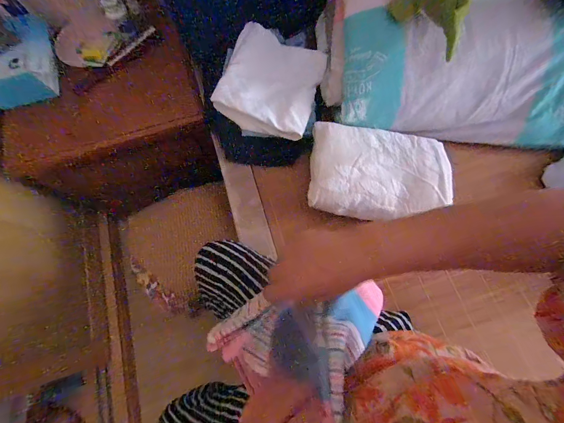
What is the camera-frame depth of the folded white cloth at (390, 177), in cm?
53.7
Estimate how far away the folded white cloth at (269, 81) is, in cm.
60.9
